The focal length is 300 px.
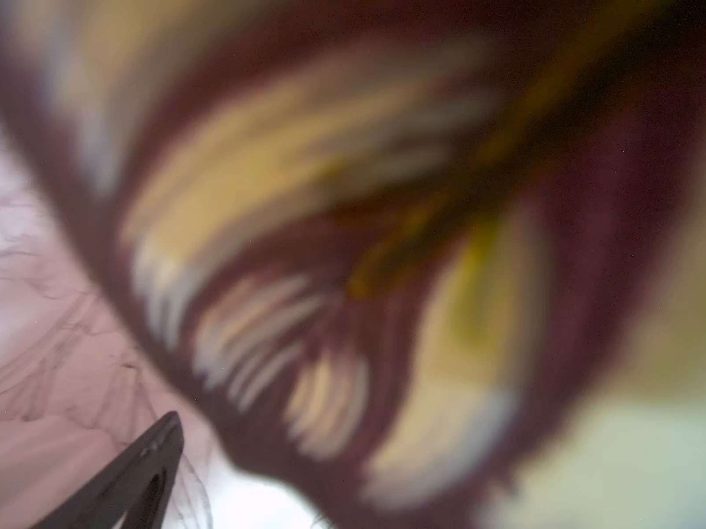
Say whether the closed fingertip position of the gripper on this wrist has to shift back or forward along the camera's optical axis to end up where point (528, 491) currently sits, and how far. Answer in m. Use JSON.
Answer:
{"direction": "back", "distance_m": 0.020}

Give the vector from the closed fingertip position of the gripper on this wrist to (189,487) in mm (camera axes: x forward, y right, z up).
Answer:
(35, -66, -45)

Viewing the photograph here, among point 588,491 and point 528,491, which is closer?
point 528,491

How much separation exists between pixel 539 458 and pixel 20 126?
30.8cm

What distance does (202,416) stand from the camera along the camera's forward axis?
0.137 m

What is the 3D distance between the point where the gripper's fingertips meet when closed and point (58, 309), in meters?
0.137

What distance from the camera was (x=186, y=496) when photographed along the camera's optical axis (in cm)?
12.9

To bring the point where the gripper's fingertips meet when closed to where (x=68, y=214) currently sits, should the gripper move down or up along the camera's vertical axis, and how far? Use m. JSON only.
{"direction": "up", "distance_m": 0.072}

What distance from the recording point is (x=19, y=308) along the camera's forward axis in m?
0.123

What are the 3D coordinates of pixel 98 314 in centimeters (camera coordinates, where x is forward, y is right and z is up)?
(13.2, -12.2, -2.3)

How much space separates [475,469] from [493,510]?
1.8cm

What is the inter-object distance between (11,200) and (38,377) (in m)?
0.080

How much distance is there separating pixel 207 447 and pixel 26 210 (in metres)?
0.138

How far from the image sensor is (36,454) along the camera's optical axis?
11.7cm

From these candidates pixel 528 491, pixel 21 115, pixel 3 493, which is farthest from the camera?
pixel 21 115

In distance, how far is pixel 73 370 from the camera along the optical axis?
0.125 meters

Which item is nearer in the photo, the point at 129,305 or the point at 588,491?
the point at 129,305

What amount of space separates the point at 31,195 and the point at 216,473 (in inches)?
6.08

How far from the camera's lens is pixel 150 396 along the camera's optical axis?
13.2 centimetres

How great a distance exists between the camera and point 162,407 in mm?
133

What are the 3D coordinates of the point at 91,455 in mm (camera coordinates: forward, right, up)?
(122, -115, -78)

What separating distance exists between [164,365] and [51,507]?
63 millimetres

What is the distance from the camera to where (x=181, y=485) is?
5.10 inches

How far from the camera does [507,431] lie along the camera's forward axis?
163mm

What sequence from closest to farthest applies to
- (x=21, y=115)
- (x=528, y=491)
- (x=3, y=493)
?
1. (x=528, y=491)
2. (x=3, y=493)
3. (x=21, y=115)

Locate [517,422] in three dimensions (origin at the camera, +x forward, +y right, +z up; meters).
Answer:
(0.164, 0.084, -0.077)

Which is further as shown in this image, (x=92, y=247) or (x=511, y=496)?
(x=92, y=247)
